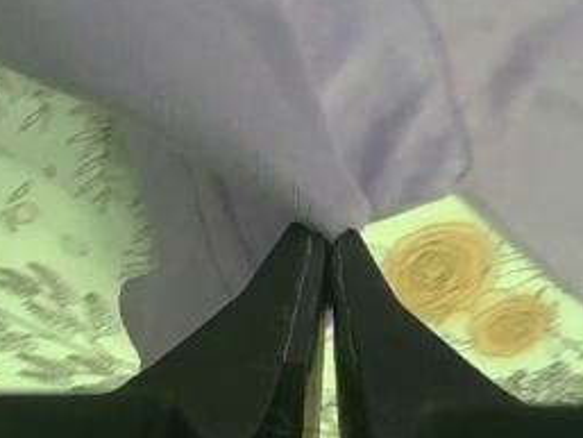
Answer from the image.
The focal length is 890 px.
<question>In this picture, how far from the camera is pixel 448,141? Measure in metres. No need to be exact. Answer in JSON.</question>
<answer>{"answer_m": 0.24}</answer>
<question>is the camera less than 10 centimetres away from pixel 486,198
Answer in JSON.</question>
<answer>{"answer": false}</answer>
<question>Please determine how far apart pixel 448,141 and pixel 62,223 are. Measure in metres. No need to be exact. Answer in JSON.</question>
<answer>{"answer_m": 0.10}</answer>
